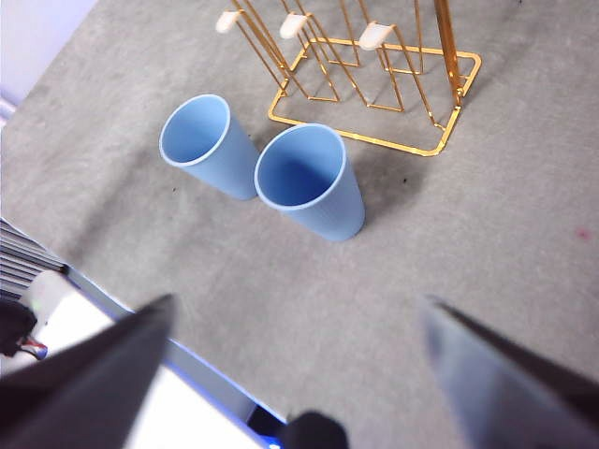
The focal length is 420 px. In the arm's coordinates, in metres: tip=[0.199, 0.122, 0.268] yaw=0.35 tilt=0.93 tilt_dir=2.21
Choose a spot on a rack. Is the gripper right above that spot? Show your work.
Rack: at (374, 84)
Going straight down, the gripper lands at: (418, 399)
Error right in the image ≈ -0.007 m
Error up in the image ≈ 0.338 m
Image right, in the arm's axes = (cos(yaw), sin(yaw)) = (cos(0.35), sin(0.35)) = (0.939, 0.343)
Image up, in the arm's axes = (-sin(yaw), cos(yaw)) = (-0.343, 0.939)
Move = error right × image right + error up × image up = -0.007 × (0.939, 0.343) + 0.338 × (-0.343, 0.939) = (-0.123, 0.315) m
Goal = tip + move = (0.199, 0.122) + (-0.123, 0.315) = (0.076, 0.437) m
Length of the move = √((-0.123)² + 0.315²) = 0.338 m
Lined up (within 0.02 m)? 0.338 ≥ 0.02, so no
